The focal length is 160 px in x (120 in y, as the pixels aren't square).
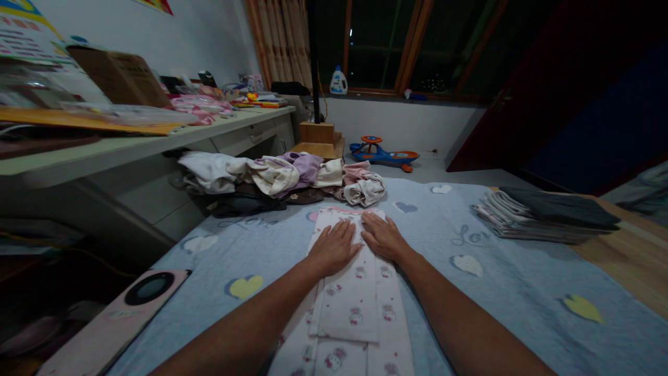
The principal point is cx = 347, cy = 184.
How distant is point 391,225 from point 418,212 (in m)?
0.157

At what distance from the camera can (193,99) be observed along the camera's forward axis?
620 millimetres

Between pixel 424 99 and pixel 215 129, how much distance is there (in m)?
2.123

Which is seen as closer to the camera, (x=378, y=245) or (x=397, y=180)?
(x=378, y=245)

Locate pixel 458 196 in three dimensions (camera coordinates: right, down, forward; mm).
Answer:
(399, 55, 582)

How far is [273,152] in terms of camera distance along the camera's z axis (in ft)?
3.523

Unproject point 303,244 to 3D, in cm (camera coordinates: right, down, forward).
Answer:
(-10.5, 18.6, 38.2)

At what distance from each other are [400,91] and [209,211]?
2186 millimetres

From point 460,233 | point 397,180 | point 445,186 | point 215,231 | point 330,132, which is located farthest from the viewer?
point 330,132

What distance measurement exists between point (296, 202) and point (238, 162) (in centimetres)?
21.2

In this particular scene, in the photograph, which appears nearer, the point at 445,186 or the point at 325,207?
the point at 325,207

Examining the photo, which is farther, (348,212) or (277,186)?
(348,212)

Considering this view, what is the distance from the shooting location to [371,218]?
0.430m

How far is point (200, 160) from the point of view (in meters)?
0.395

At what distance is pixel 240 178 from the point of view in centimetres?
46.5

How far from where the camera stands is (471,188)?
24.33 inches

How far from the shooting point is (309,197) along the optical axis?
509 millimetres

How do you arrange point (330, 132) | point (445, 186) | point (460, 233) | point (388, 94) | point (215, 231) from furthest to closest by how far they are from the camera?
1. point (388, 94)
2. point (330, 132)
3. point (445, 186)
4. point (460, 233)
5. point (215, 231)

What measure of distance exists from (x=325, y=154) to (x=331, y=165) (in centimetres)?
31.4

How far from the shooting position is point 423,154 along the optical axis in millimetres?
2266

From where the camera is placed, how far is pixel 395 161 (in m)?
1.941

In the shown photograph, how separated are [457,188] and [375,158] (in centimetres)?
142.0

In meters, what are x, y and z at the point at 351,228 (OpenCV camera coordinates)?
(0.008, 0.146, 0.408)
